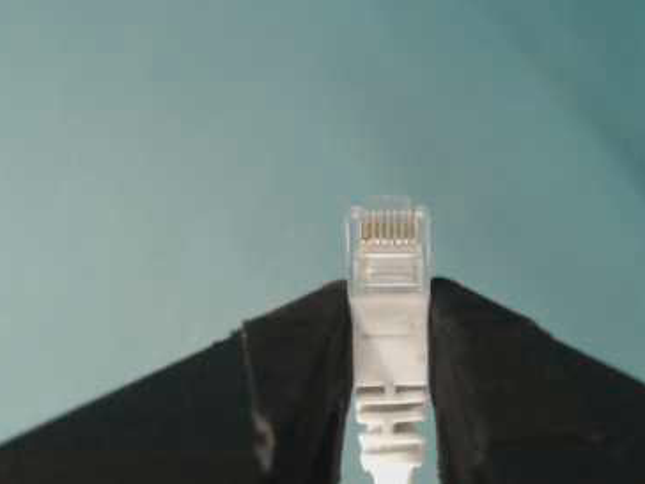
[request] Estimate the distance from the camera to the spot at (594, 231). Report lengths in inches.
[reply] 8.5 inches
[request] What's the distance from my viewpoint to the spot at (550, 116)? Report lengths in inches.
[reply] 8.6 inches
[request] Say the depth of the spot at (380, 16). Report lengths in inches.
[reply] 9.2 inches
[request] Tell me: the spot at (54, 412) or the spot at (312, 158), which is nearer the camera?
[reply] The spot at (312, 158)
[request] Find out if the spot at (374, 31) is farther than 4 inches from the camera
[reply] Yes
